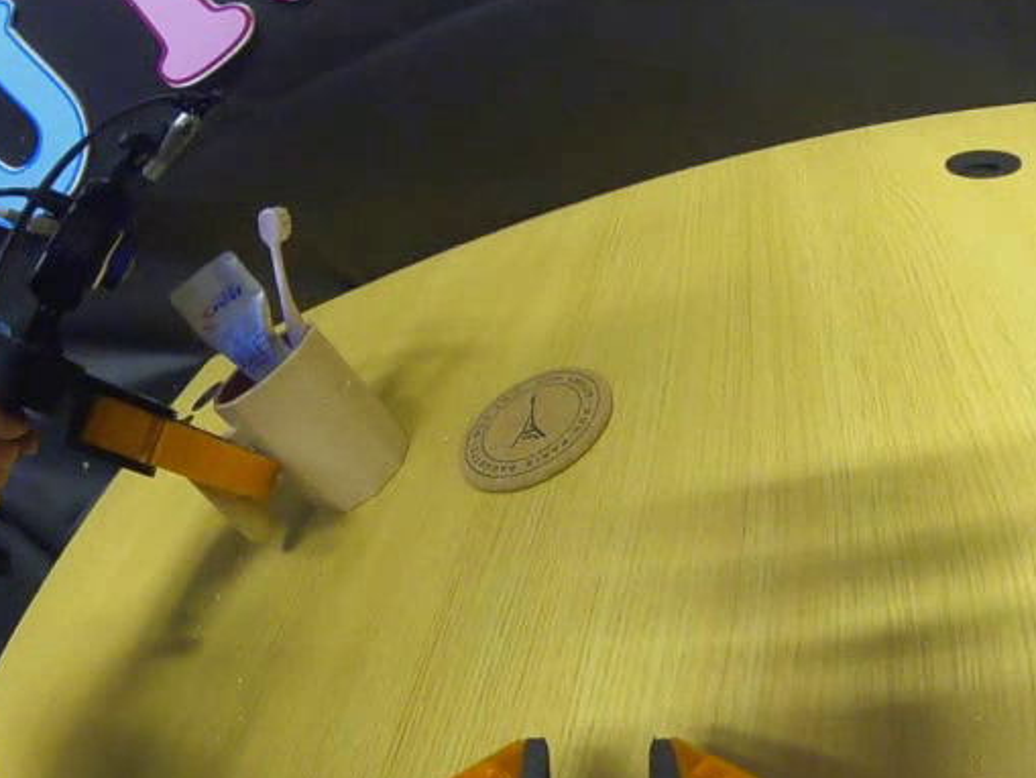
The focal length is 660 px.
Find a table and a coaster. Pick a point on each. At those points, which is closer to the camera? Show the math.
Table: pixel (888, 526), depth ≈ 21.1 cm
Coaster: pixel (536, 428), depth ≈ 34.9 cm
Compare the depths: 21.1 < 34.9
Answer: table
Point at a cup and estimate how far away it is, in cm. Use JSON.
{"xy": [318, 424], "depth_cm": 35.0}
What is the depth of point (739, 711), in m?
0.189
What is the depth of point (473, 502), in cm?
33.1
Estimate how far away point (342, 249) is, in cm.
65.0
